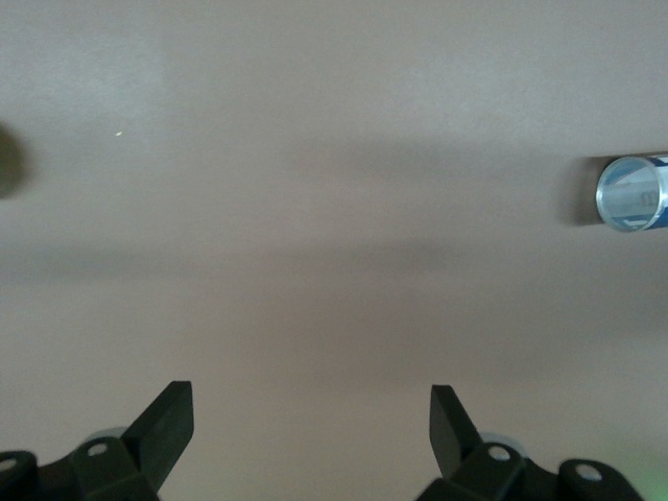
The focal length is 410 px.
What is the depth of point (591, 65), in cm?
39.8
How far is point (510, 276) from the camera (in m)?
0.457
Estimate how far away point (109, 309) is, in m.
0.391
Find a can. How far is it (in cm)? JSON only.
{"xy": [631, 190], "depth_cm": 43.0}
